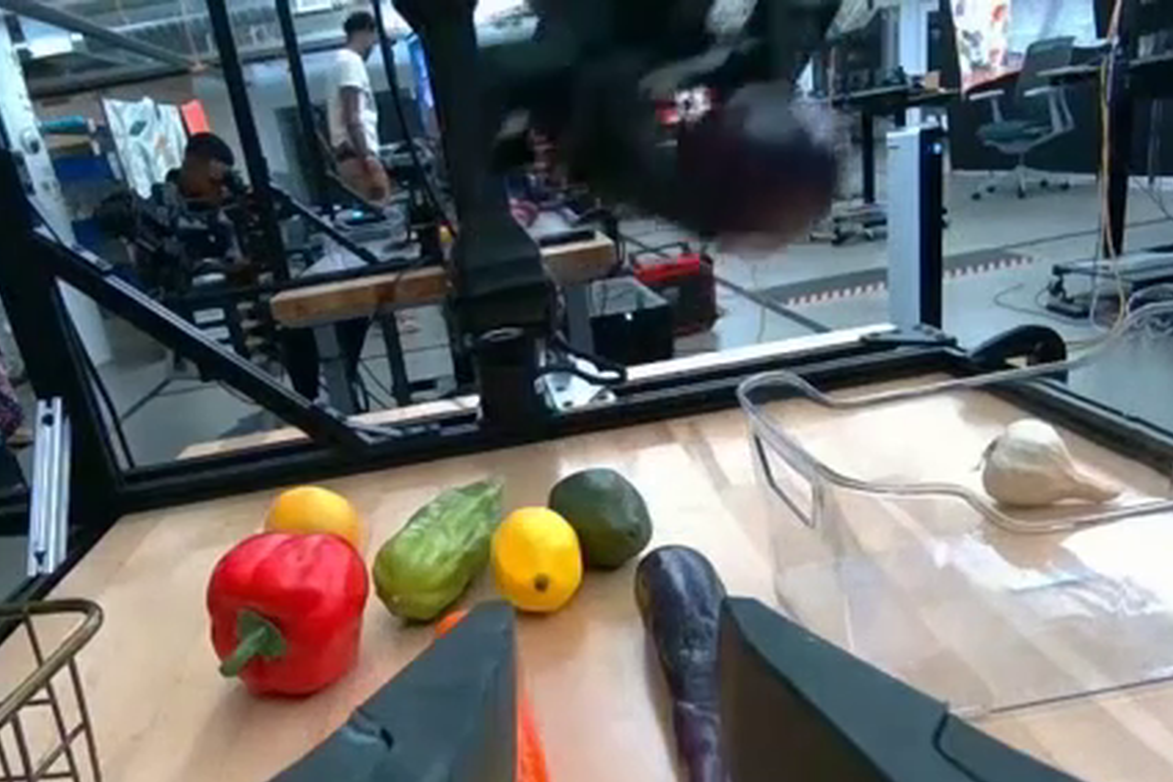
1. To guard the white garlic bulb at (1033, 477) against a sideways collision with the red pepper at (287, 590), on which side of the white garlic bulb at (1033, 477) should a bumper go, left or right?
Left
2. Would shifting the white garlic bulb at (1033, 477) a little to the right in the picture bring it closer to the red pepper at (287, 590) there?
No
